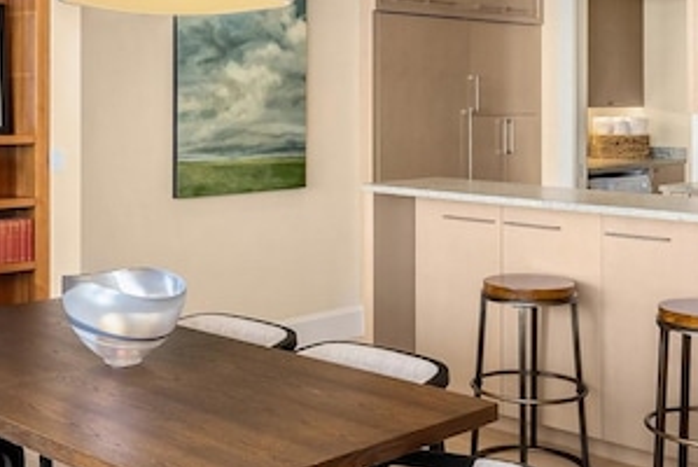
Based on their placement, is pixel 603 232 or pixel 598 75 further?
pixel 598 75

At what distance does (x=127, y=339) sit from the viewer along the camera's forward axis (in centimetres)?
269

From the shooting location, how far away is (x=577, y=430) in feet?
14.2

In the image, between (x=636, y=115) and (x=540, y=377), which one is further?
(x=636, y=115)

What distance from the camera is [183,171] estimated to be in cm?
548

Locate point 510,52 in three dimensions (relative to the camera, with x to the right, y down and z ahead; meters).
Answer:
(1.05, -1.18, 7.38)

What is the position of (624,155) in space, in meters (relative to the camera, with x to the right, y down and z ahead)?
(2.02, -0.58, 8.38)

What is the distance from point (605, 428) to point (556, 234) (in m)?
0.75

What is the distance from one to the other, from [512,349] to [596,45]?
4.39 meters

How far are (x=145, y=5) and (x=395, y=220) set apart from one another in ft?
7.22

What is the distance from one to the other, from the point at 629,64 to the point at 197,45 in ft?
14.2

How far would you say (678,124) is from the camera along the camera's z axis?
8.92 metres

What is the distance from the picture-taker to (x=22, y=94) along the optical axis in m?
5.16

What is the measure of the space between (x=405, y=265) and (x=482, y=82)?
249 centimetres

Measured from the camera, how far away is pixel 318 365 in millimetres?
2858

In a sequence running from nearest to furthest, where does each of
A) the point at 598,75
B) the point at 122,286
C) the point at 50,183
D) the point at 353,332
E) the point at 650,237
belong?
1. the point at 122,286
2. the point at 650,237
3. the point at 50,183
4. the point at 353,332
5. the point at 598,75

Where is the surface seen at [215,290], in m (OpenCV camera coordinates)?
(-0.69, 0.30, 5.75)

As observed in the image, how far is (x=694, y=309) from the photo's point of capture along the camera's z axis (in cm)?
368

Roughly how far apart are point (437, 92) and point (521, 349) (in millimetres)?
3002

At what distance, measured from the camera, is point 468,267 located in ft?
15.3

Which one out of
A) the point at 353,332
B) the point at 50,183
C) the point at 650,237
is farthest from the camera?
the point at 353,332

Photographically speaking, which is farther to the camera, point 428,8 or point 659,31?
point 659,31

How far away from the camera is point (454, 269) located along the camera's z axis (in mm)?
4696
